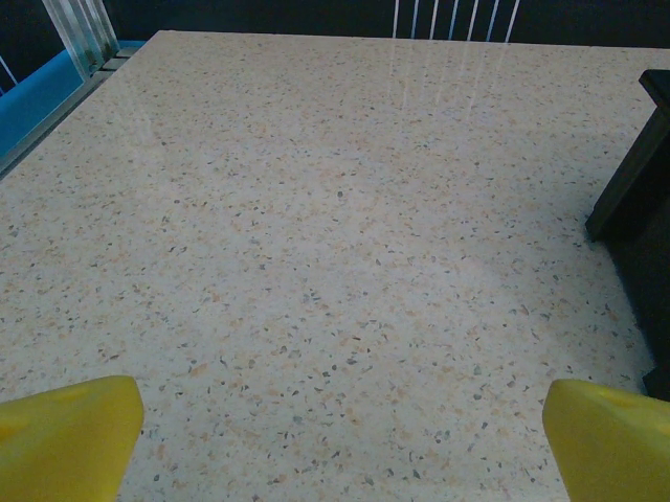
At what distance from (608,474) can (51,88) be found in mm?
517

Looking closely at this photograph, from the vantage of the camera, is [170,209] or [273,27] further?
[273,27]

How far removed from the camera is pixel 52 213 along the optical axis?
24.1cm

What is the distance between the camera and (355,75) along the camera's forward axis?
357 mm

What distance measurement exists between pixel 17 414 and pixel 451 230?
20.2cm

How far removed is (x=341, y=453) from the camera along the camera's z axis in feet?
0.49

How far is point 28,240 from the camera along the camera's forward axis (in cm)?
22.7

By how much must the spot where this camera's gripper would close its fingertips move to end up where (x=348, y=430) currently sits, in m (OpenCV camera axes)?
(0.004, 0.035, 0.063)

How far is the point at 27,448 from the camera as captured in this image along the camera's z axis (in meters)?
0.06

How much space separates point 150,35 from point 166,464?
0.46m

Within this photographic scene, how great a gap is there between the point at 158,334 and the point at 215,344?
28mm

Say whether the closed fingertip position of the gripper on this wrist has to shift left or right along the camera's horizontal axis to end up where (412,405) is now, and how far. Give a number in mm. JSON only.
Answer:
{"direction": "right", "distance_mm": 30}

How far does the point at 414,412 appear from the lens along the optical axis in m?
0.16

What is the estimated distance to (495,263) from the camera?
0.694 ft

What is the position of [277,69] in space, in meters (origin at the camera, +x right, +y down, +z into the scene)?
(-0.052, -0.164, 0.367)

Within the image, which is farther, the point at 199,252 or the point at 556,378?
the point at 199,252

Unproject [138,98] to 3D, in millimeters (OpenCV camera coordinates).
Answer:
(-163, -126, 335)

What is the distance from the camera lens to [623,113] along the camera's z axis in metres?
0.31

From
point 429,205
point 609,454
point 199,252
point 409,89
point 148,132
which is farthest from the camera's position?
point 409,89

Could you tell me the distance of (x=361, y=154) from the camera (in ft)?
0.91

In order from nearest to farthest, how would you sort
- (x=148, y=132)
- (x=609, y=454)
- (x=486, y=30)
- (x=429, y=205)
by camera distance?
(x=609, y=454), (x=429, y=205), (x=148, y=132), (x=486, y=30)

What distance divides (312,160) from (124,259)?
13.0 centimetres

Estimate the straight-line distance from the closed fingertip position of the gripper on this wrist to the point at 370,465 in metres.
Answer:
0.07

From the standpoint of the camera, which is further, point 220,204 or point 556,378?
point 220,204

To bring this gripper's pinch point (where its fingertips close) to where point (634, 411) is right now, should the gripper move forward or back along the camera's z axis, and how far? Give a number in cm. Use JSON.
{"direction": "back", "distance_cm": 2.0}

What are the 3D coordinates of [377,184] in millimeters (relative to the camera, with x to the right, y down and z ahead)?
(27, -41, 255)

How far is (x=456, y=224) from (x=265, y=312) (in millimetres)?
117
